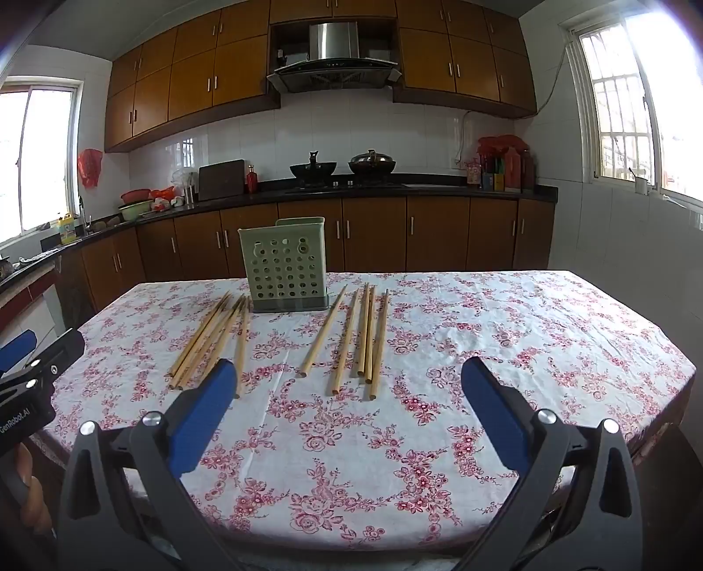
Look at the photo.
Query: Is distance camera to the spot at pixel (217, 358) smaller than 0.6 feet?
(a) Yes (b) No
Result: b
Query: Is distance camera to the spot at pixel (481, 262) smaller than 9 feet?
(a) Yes (b) No
Result: a
Query: Is distance camera to the spot at pixel (125, 284) smaller than 3 feet?
(a) No (b) Yes
Result: a
